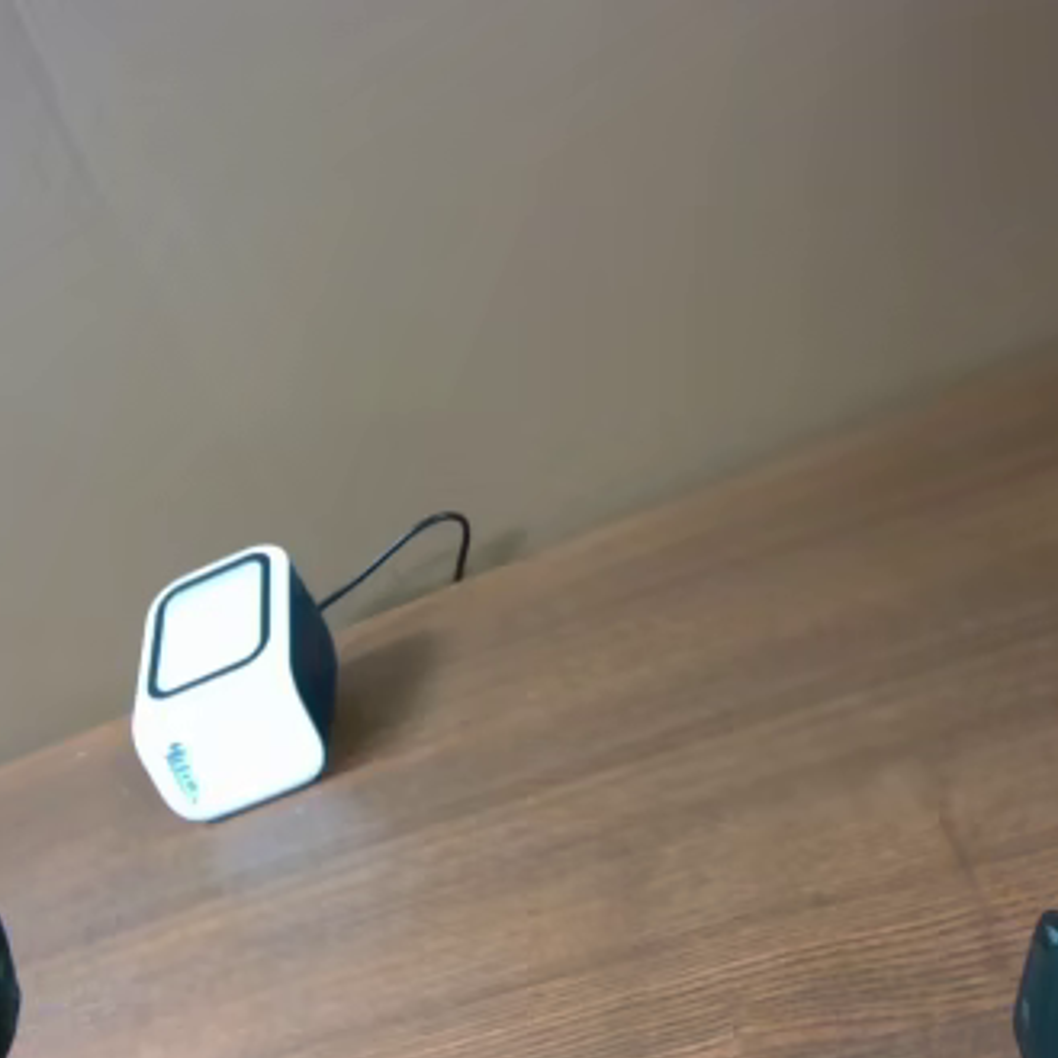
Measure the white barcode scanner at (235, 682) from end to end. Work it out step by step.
Real span ≈ 10.9 cm
Opposite edges: (132, 724), (333, 644)
Apparent span = √((333 − 132)² + (724 − 644)²) = 216 px
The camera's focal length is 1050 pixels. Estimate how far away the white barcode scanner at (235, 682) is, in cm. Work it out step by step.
Depth = focal length × real span / apparent span = 1050 × 10.9 / 216 = 53.0 cm
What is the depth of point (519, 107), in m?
0.552
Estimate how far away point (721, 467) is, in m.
0.642
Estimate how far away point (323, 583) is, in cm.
67.9
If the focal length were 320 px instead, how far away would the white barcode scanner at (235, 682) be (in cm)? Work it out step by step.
Depth = focal length × real span / apparent span = 320 × 10.9 / 216 = 16.1 cm
